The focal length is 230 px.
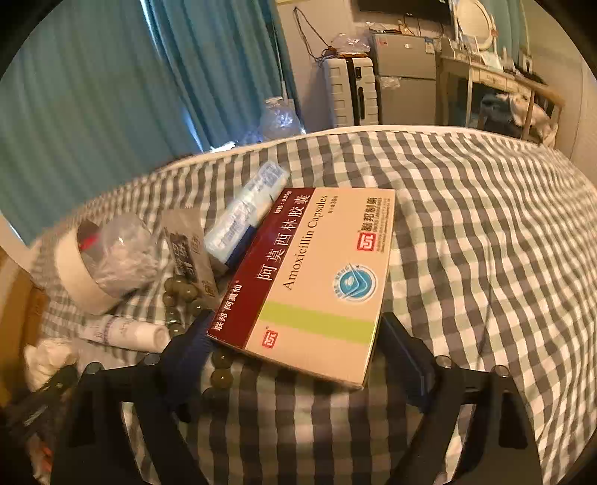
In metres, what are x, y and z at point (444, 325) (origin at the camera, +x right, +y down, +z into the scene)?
(0.078, 0.040, 0.099)

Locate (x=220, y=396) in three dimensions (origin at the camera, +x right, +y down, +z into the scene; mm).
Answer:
(-41, 77, 99)

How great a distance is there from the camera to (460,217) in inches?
5.09

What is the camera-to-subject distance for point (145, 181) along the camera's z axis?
24.9 centimetres

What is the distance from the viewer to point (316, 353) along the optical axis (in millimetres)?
77

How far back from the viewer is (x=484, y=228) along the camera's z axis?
4.85 inches

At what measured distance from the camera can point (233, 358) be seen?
11.1 cm

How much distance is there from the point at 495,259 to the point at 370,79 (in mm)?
1361

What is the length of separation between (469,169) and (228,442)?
0.254 meters

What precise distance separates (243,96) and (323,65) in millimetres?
721

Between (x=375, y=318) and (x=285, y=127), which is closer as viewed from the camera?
(x=375, y=318)

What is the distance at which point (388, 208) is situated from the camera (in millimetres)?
111

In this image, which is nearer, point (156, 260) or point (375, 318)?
point (375, 318)

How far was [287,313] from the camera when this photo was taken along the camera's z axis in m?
0.091

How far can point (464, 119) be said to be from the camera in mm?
1095

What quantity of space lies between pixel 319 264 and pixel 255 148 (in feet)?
0.595

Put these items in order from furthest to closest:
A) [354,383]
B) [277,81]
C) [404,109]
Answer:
1. [277,81]
2. [404,109]
3. [354,383]

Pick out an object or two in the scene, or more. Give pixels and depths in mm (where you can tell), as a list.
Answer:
- dark sachet (190, 254): 115 mm
- cloth (44, 358)
- blue-white pack (243, 220): 118 mm
- amoxicillin capsule box (317, 283): 95 mm
- bead bracelet (179, 298)
- suitcase (350, 93): 1091 mm
